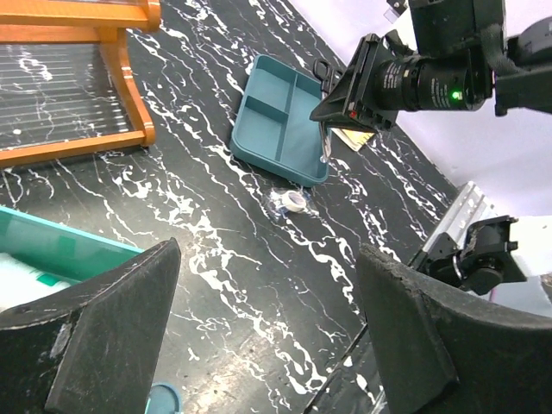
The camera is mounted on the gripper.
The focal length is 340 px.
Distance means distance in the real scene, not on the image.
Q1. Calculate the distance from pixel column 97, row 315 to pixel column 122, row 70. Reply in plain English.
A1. About 0.403 m apart.

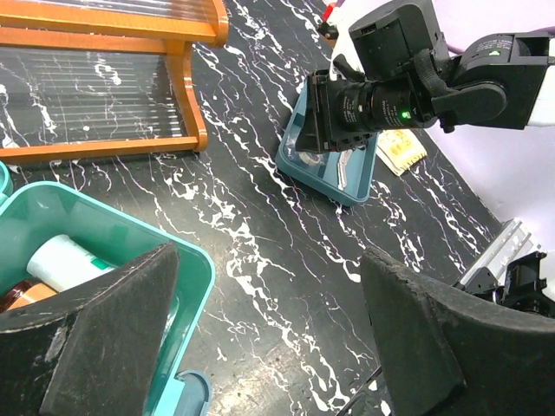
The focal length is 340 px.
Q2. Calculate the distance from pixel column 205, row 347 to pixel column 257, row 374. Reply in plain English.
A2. About 0.065 m apart.

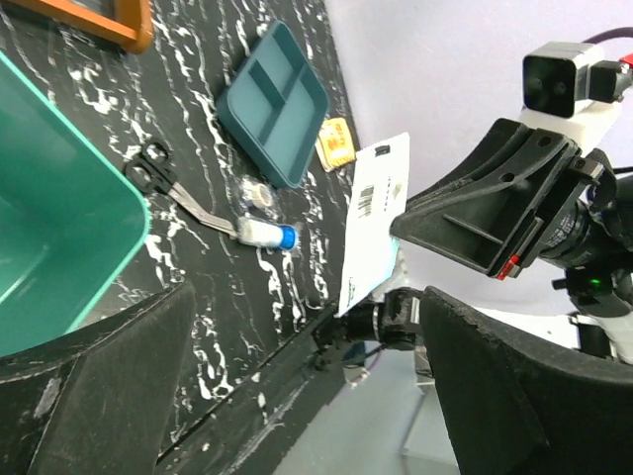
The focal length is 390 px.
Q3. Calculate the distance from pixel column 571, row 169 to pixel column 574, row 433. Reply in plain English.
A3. About 0.232 m apart.

